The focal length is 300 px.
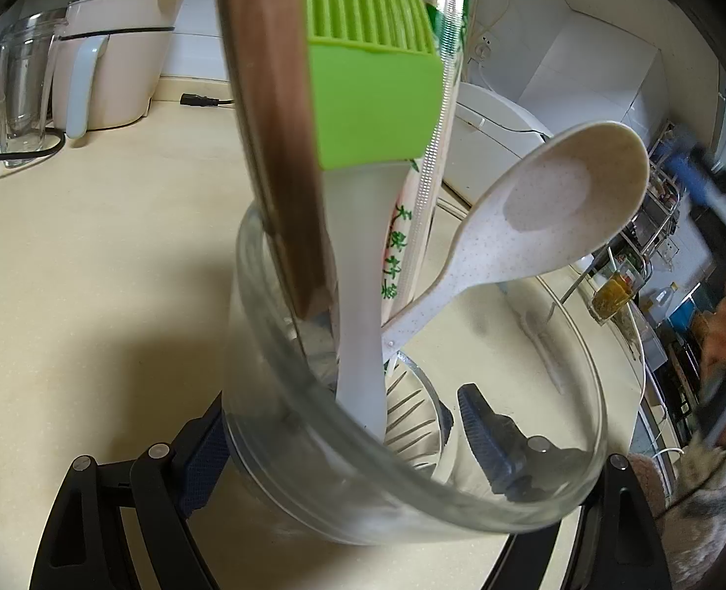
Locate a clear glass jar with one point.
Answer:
(406, 446)

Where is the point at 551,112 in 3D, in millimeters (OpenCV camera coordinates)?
(481, -464, 552)

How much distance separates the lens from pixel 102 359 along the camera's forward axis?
9.9cm

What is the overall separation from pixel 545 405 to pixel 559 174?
23.5 cm

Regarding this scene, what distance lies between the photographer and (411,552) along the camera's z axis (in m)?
0.100

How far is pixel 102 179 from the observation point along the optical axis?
0.173 metres

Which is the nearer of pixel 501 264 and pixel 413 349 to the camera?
pixel 501 264

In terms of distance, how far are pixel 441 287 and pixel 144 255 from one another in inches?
6.67

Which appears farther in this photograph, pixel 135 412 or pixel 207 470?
pixel 135 412

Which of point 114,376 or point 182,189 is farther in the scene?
point 182,189

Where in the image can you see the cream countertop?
[86,268]

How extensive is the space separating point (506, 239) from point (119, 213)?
23.5 cm

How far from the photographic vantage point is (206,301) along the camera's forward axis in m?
0.151

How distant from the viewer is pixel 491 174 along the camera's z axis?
0.429 m

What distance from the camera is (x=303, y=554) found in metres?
0.085

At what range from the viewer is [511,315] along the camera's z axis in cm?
30.3

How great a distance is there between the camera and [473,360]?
0.221 meters

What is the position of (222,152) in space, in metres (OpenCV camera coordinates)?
(-0.149, -0.156, 0.276)

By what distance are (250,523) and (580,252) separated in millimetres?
155
